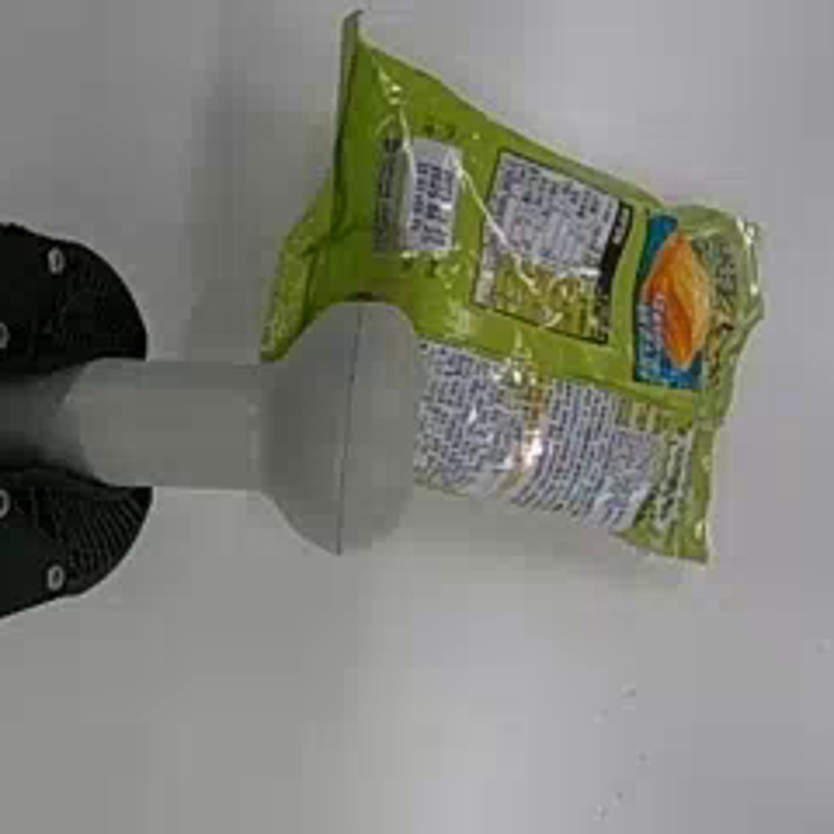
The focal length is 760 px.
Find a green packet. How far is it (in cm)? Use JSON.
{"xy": [575, 286], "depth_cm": 29.2}
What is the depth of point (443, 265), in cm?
26.5
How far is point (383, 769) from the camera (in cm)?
31.9
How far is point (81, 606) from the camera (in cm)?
26.6
